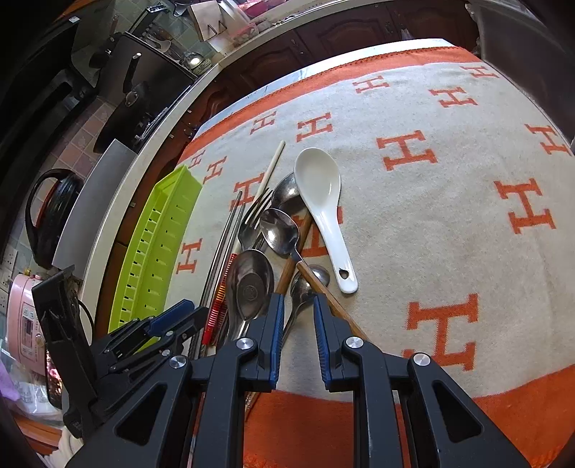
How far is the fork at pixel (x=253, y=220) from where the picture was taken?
Approximately 7.9 in

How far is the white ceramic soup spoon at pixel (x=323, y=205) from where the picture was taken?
Approximately 6.7 in

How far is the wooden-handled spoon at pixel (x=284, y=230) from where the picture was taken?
Approximately 6.9 in

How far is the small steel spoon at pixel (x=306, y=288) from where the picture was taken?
Approximately 6.0 in

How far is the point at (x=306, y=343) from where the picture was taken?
Approximately 5.5 in

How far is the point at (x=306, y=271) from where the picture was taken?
Approximately 5.7 in

